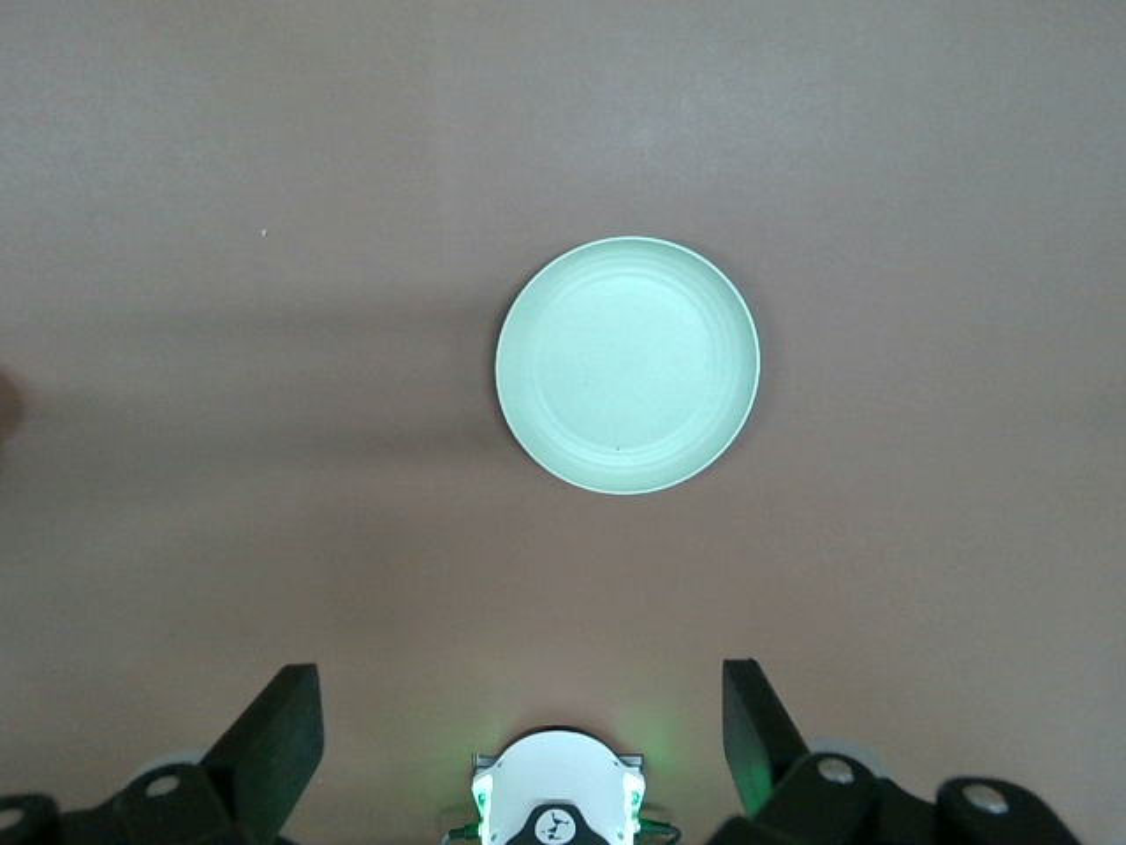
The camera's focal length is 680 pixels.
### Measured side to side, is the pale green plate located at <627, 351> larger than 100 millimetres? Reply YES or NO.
YES

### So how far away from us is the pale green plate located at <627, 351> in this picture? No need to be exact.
59 centimetres

